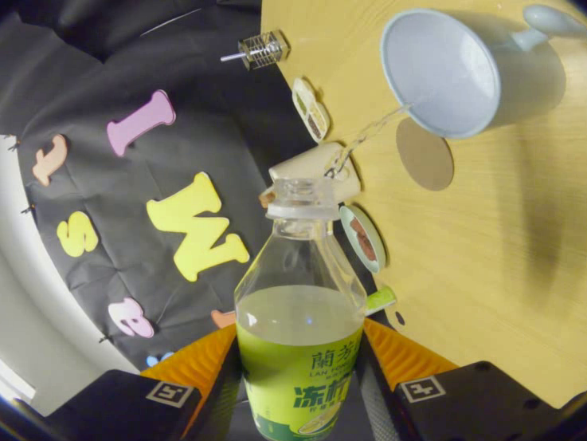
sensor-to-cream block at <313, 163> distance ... 48.9 cm
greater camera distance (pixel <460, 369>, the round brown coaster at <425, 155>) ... the round brown coaster at <425, 155>
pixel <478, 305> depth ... 29.7 cm
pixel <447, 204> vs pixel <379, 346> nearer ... pixel <379, 346>
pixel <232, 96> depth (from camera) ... 71.8 cm
